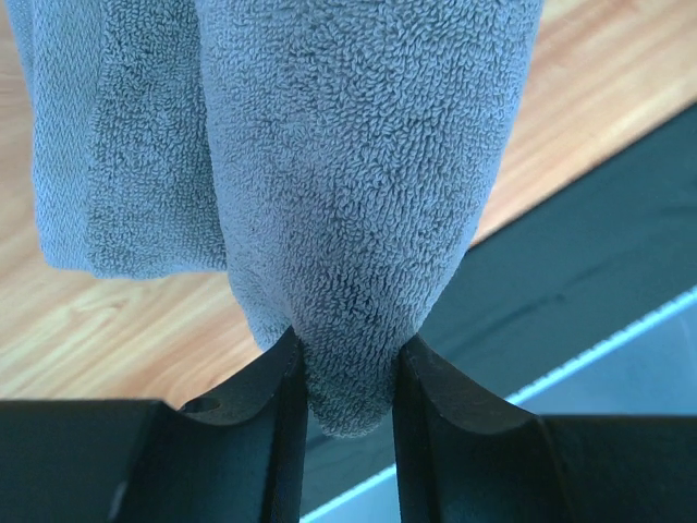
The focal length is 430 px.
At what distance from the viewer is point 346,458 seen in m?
0.272

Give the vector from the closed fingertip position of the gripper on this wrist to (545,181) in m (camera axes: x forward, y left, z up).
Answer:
(0.047, -0.089, 0.059)

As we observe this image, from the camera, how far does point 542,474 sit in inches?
1.30

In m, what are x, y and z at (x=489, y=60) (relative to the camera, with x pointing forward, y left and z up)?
(0.082, -0.026, 0.040)

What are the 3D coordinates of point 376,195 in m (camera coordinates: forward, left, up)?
(0.088, -0.004, 0.014)

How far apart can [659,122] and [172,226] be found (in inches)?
8.32

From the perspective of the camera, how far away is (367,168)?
0.086m

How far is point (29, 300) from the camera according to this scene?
0.175m

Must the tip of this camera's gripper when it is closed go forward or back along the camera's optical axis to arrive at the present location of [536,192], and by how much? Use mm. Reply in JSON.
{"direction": "forward", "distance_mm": 49}

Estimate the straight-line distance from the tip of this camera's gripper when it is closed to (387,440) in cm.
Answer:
15.3

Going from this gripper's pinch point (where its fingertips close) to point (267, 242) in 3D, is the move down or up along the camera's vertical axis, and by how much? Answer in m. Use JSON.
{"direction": "up", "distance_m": 0.026}

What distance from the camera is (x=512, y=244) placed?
210mm

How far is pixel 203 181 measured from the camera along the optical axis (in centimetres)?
13.2

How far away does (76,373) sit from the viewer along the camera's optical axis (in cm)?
20.0

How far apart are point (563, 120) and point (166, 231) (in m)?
0.165

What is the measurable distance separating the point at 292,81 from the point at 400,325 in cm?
5.9

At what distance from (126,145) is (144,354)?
0.117m

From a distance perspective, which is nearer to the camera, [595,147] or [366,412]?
[366,412]

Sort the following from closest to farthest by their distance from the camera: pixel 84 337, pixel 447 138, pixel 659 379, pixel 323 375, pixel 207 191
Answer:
pixel 447 138
pixel 323 375
pixel 207 191
pixel 84 337
pixel 659 379

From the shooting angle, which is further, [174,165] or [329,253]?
[174,165]

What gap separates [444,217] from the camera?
0.299 ft

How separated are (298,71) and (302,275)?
4.4 cm

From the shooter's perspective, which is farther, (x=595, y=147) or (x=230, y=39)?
(x=595, y=147)

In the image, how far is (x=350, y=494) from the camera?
296 millimetres

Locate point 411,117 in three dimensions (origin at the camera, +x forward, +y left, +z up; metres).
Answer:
(0.083, -0.011, 0.029)

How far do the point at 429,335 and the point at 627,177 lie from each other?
125 millimetres

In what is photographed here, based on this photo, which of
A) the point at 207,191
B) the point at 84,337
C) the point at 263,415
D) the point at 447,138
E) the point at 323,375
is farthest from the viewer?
the point at 84,337
